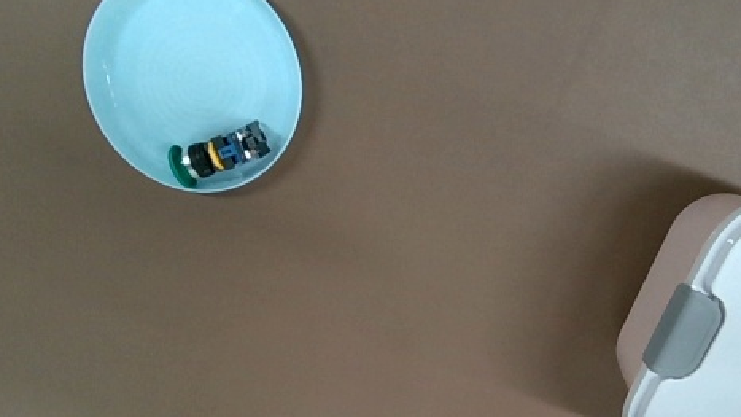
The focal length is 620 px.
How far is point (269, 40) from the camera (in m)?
0.52
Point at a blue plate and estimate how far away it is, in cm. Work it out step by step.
Location: (191, 59)
Edge pixels: (99, 123), (286, 30)
Size in the image = √((286 − 99)² + (123 − 30)²) = 209 px
Actual size ≈ 18.3 cm
Distance = focal length × actual size / size in the image = 620 × 18.3 / 209 = 54.3 cm
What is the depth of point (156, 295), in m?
0.59
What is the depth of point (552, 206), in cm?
55.3
